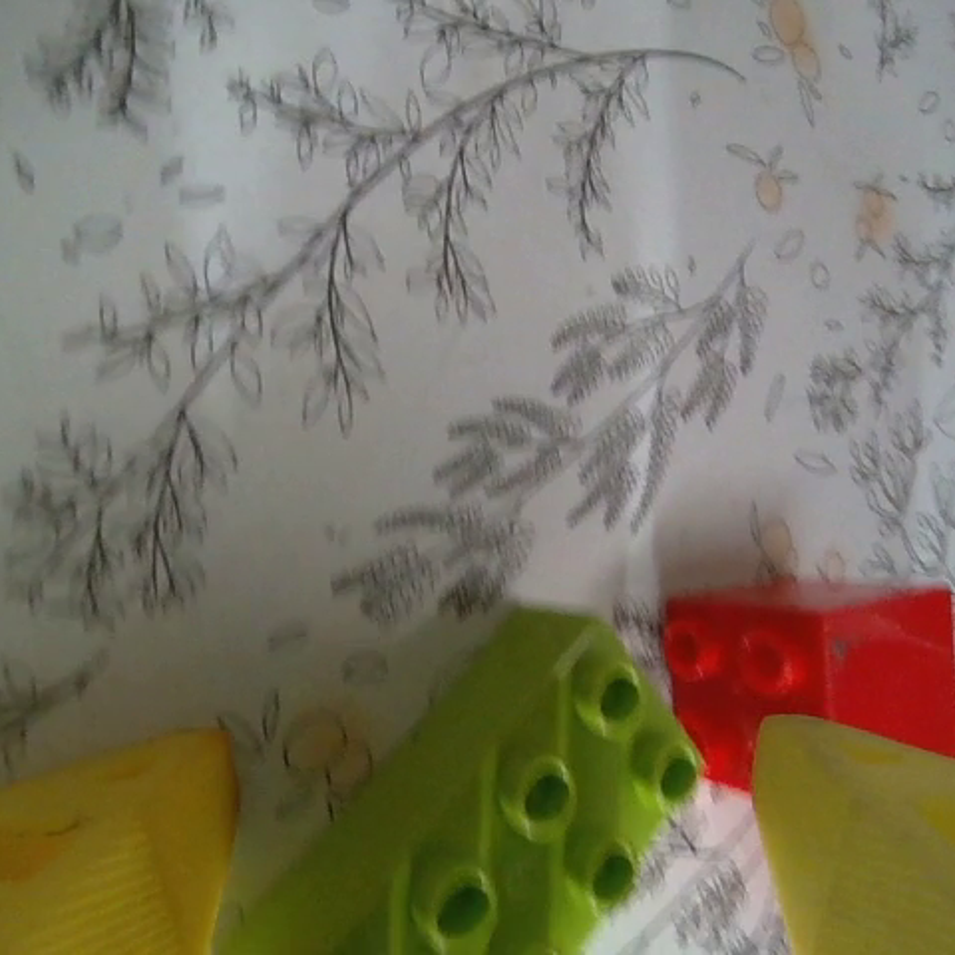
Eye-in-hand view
Operator: Suppose a half-photo thumbnail must include the red brick @ <822, 667>. Which half, right or left, should it show?
Robot: right
Operator: Putting the red brick @ <822, 667> and the green brick @ <484, 826> in a lunchbox without changing their sideways order in the image, on which side does the red brick @ <822, 667> end up: right or left?
Robot: right
Operator: If this image loads line by line from the bottom up, which of the red brick @ <822, 667> or the green brick @ <484, 826> appears on screen first?
Robot: the green brick
